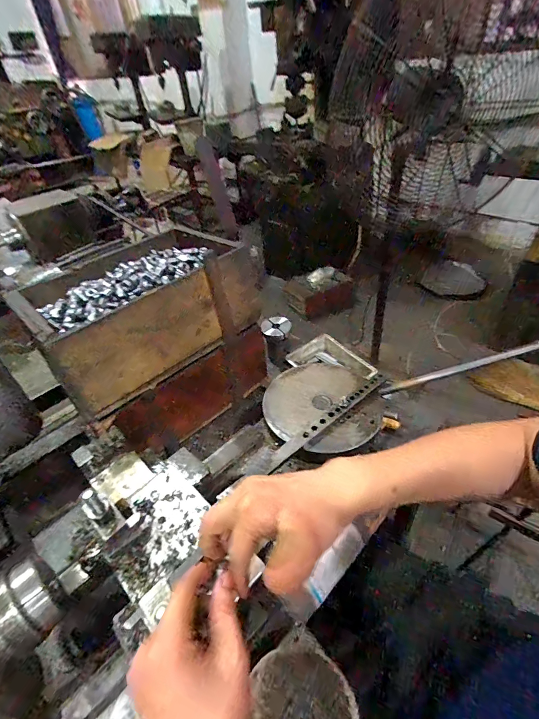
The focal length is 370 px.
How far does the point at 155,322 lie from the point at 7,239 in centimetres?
84.1

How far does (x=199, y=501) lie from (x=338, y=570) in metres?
0.260

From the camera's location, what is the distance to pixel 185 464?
530 mm

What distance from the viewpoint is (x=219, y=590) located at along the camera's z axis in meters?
0.263

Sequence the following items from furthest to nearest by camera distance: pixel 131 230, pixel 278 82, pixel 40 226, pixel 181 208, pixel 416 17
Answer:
pixel 181 208 → pixel 278 82 → pixel 131 230 → pixel 40 226 → pixel 416 17

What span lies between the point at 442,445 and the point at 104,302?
506mm

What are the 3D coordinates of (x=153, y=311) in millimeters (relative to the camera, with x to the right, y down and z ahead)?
(-174, -72, 546)

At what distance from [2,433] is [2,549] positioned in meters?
0.160

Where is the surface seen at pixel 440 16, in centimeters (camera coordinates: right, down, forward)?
(9.9, -19.9, 21.3)

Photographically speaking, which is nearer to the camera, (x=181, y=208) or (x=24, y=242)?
(x=24, y=242)

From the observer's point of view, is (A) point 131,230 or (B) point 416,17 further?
(A) point 131,230

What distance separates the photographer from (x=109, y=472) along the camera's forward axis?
51.1cm

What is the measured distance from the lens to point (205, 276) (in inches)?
23.66

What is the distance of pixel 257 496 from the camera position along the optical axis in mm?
266

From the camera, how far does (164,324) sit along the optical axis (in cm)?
57.3

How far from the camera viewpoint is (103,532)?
370 millimetres

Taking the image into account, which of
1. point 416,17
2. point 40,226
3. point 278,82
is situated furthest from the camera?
point 278,82

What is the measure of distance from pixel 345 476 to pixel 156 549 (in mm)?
224

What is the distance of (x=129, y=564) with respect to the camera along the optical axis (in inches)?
14.75

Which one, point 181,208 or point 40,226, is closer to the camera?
point 40,226

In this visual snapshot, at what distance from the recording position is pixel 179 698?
8.44 inches

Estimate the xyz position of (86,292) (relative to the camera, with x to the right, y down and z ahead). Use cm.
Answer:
(-30.1, -11.0, 60.1)

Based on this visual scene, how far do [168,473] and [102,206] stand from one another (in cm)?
102.7
